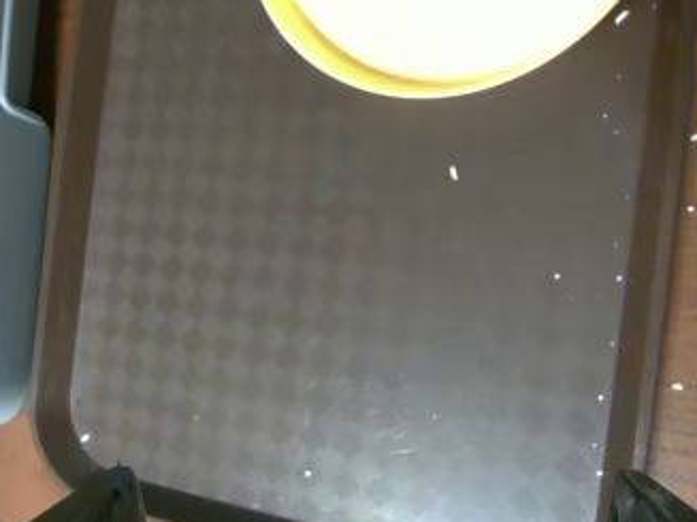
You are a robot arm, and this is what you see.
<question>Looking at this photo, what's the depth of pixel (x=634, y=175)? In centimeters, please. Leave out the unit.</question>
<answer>27.5</answer>
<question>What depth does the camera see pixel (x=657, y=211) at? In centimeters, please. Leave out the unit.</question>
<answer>27.1</answer>
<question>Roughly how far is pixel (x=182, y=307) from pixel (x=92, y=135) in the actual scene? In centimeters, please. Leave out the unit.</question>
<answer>10.9</answer>
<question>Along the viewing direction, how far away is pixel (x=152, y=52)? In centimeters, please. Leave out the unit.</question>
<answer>36.6</answer>
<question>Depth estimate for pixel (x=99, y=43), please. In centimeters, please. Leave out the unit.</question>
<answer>37.9</answer>
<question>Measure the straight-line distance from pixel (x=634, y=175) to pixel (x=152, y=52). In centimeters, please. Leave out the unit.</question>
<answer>24.7</answer>
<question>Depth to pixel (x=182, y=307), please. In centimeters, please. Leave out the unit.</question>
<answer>35.2</answer>
